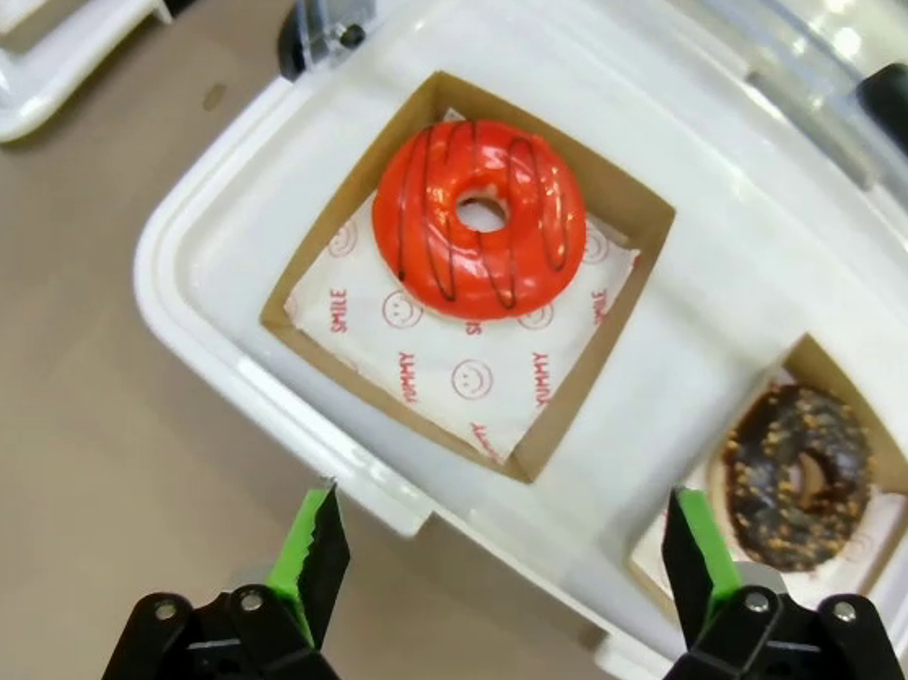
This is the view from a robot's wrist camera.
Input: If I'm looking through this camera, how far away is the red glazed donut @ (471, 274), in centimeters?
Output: 23.3 centimeters
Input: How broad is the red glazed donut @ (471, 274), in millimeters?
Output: 89 millimeters
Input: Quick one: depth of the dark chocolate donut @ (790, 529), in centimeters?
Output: 23.5 centimeters
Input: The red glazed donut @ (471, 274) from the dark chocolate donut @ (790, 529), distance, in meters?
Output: 0.183 meters
